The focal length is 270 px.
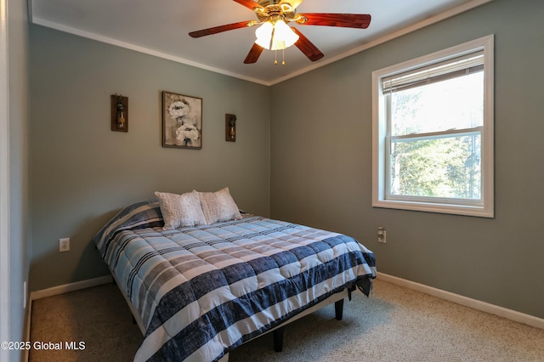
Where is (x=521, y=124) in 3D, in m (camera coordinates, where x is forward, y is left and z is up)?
(1.98, -1.84, 0.42)

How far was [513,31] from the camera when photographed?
2012mm

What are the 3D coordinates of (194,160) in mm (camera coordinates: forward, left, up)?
(3332, 964, 258)

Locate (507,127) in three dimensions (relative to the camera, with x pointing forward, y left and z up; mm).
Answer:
(2045, -1788, 411)

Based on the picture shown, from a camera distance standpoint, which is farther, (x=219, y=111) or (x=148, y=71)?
(x=219, y=111)

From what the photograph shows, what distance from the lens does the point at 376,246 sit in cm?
287

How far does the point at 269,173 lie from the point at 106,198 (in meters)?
2.16

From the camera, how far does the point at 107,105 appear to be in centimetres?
273

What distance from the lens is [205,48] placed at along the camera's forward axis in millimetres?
2943

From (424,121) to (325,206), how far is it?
1.43 meters

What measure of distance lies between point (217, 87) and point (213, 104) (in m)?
0.24

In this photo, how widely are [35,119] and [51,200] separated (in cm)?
73

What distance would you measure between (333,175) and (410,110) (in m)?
1.07

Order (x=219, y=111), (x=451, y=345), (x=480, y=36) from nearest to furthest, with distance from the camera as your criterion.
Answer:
(x=451, y=345) < (x=480, y=36) < (x=219, y=111)

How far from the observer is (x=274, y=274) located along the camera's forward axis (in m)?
1.56

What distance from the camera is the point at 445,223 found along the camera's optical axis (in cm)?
237

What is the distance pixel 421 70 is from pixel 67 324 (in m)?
3.66

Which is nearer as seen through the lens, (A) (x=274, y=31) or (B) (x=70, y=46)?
(A) (x=274, y=31)

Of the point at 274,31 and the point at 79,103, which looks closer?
the point at 274,31

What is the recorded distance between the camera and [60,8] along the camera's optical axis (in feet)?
7.38

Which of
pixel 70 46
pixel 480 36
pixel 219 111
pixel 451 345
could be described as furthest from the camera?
pixel 219 111

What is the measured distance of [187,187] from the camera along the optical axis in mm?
3275

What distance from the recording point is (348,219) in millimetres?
3113
